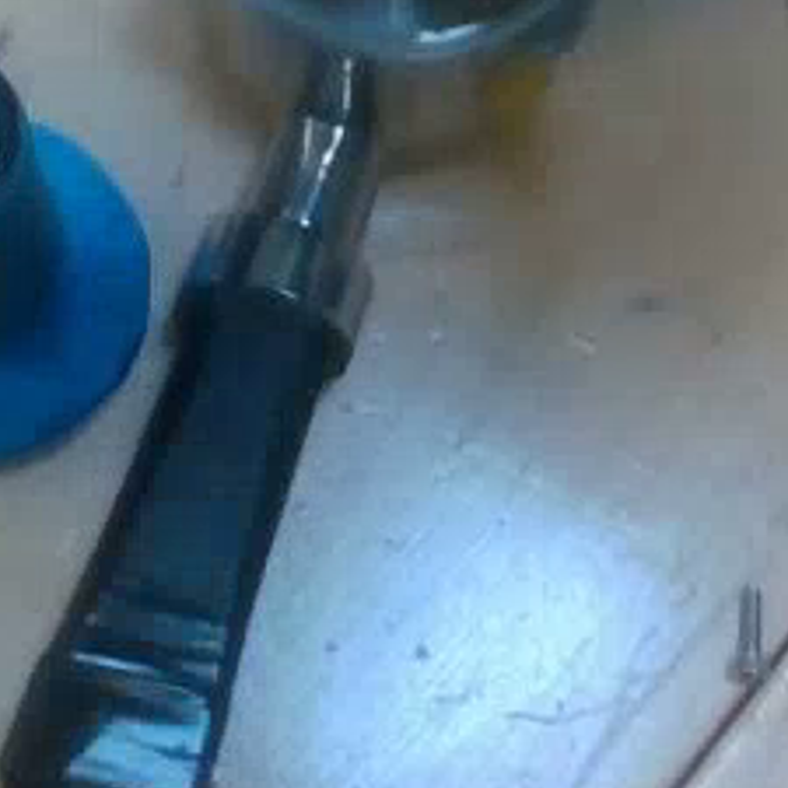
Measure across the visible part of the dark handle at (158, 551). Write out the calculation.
True size ≈ 2.1 cm
Opposite edges: (104, 535), (258, 583)
Apparent size = √((258 − 104)² + (583 − 535)²) = 161 px
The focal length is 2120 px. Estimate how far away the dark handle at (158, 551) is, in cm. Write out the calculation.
Depth = focal length × true size ÷ apparent size = 2120 × 2.1 ÷ 161 = 27.7 cm
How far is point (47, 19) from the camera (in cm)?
32.7
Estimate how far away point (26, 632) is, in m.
0.295
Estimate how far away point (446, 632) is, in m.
0.302
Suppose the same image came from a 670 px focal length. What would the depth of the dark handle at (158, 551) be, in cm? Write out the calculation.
Depth = focal length × true size ÷ apparent size = 670 × 2.1 ÷ 161 = 8.7 cm
